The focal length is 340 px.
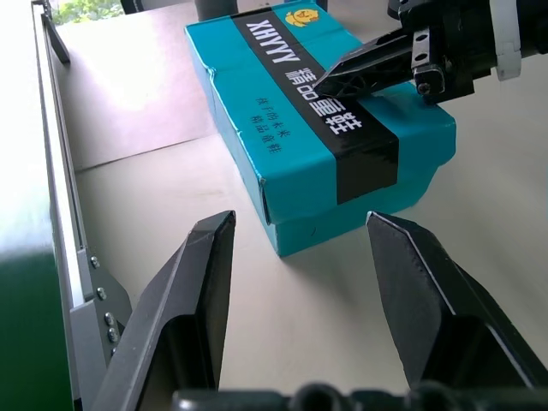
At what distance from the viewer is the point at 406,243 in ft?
0.253

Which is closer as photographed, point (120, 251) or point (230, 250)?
point (230, 250)

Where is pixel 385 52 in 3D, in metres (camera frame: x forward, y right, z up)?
(0.199, 0.067, 0.091)

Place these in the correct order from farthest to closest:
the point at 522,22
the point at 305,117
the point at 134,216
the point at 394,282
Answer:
the point at 134,216, the point at 305,117, the point at 522,22, the point at 394,282

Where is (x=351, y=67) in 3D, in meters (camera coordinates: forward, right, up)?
(0.209, 0.049, 0.087)

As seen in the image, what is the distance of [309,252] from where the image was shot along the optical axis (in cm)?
24.3

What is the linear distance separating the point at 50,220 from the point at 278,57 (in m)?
0.195

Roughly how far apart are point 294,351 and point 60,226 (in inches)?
6.27

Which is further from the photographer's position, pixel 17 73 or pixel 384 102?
pixel 17 73

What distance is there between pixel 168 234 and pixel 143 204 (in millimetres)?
43

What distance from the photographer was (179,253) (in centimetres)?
7.3

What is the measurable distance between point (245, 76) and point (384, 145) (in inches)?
4.64

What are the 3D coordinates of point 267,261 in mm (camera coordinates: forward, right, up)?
(241, -4, -39)

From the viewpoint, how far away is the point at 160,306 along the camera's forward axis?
6.3 cm

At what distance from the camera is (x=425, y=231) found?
0.257 ft

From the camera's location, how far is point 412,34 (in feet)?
0.610

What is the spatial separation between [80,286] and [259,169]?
0.112 m

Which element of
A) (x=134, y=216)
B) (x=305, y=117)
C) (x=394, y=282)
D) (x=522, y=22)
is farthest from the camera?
(x=134, y=216)

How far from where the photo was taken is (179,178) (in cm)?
30.1

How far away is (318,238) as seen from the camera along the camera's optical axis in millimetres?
242

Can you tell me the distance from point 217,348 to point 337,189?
0.472 ft

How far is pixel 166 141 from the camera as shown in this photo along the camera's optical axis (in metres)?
0.331

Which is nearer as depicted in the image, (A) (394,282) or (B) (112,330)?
(A) (394,282)
